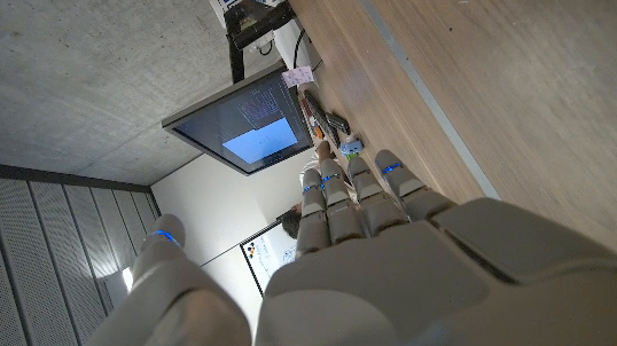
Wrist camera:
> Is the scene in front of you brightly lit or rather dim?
Rather dim
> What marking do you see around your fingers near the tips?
Thin blue bands
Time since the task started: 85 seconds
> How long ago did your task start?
The task started 85 seconds ago.
> Find the depth of the table seen at 518,84. I need it in mm.
194 millimetres
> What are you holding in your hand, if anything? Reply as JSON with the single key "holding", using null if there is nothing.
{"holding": null}
